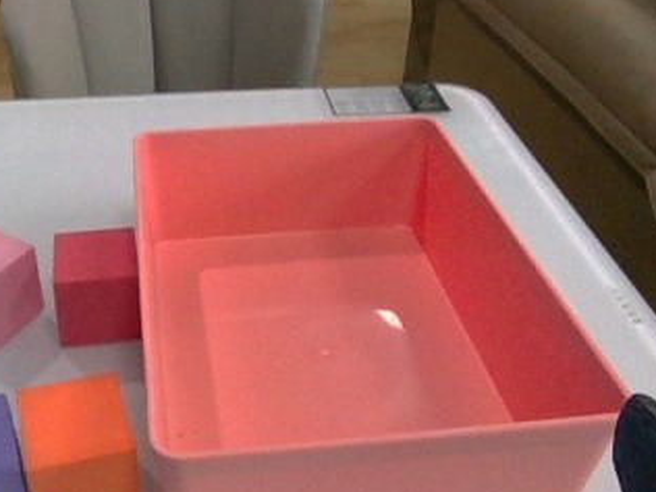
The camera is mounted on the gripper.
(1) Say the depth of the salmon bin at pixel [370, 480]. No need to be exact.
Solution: 0.41m
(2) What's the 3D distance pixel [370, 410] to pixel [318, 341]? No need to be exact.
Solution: 0.07m
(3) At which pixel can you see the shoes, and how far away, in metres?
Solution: not in view
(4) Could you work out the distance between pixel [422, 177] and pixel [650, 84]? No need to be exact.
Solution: 0.58m
